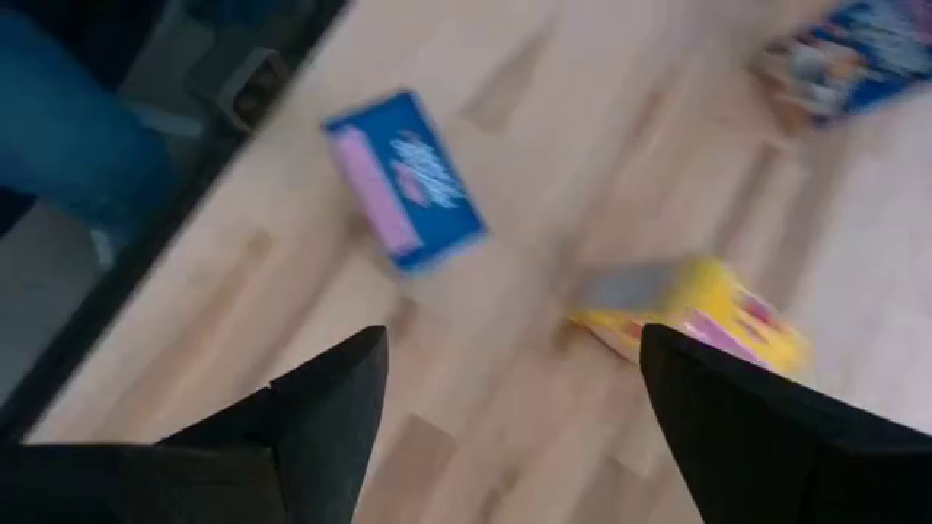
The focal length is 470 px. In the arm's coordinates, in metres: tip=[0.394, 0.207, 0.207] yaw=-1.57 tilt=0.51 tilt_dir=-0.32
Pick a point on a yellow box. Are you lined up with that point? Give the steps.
Yellow box: pixel (699, 315)
Going straight down, the gripper lands at: (436, 326)
Error right in the picture ≈ 0.112 m
Error up in the picture ≈ 0.007 m
Picture right, in the arm's axes = (cos(yaw), sin(yaw)) = (cos(-1.57), sin(-1.57)) = (0.001, -1.000)
Picture up, in the arm's axes = (-sin(yaw), cos(yaw)) = (1.000, 0.001)
Move = error right × picture right + error up × picture up = 0.112 × (0.001, -1.000) + 0.007 × (1.000, 0.001) = (0.007, -0.112) m
Target = tip + move = (0.394, 0.207) + (0.007, -0.112) = (0.401, 0.095) m
Distance to move = √(0.007² + (-0.112)²) = 0.112 m
Lined up (within 0.02 m)? 0.112 ≥ 0.02, so no
